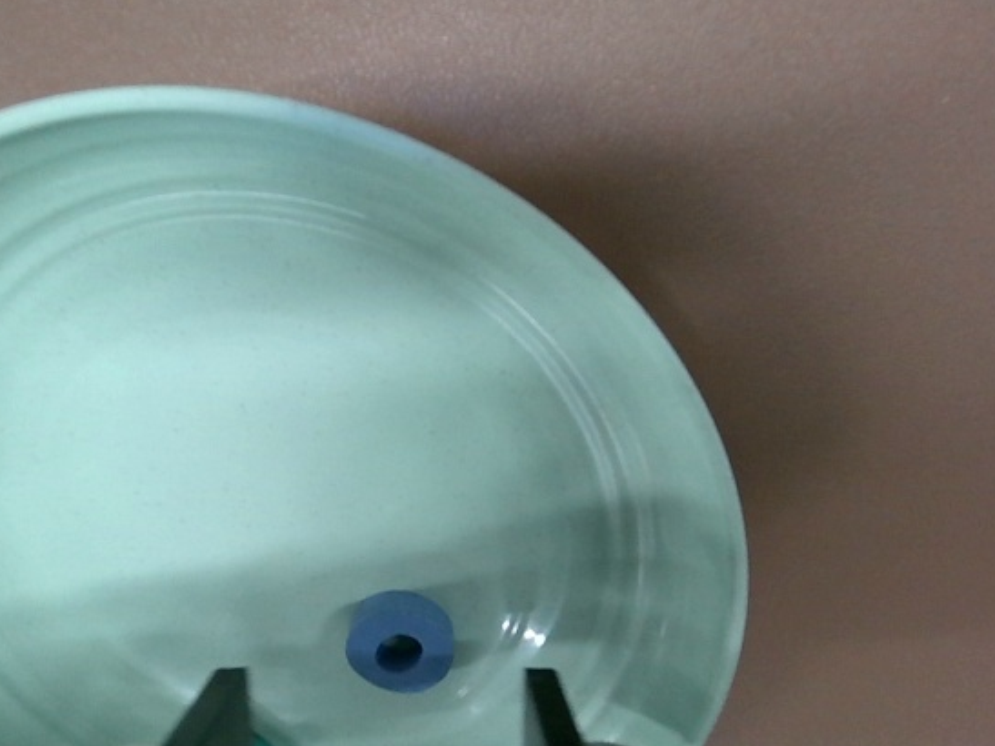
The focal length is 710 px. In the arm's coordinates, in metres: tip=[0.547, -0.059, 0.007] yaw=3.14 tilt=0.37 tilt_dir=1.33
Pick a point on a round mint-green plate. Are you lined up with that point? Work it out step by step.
Round mint-green plate: at (211, 366)
Where the gripper would land: (385, 696)
Offset right in the picture ≈ -0.033 m
Offset up in the picture ≈ 0.079 m
Picture right, in the arm's axes = (cos(yaw), sin(yaw)) = (cos(3.14), sin(3.14)) = (-1.000, 0.002)
Picture up, in the arm's axes = (-sin(yaw), cos(yaw)) = (-0.002, -1.000)
Move = offset right · picture right + offset up · picture up = -0.033 · (-1.000, 0.002) + 0.079 · (-0.002, -1.000) = (0.033, -0.079) m
New position = tip + move = (0.547, -0.059) + (0.033, -0.079) = (0.580, -0.138) m
Distance to move = √(0.033² + (-0.079)²) = 0.086 m
Lined up (within 0.02 m)? 0.086 ≥ 0.02, so no
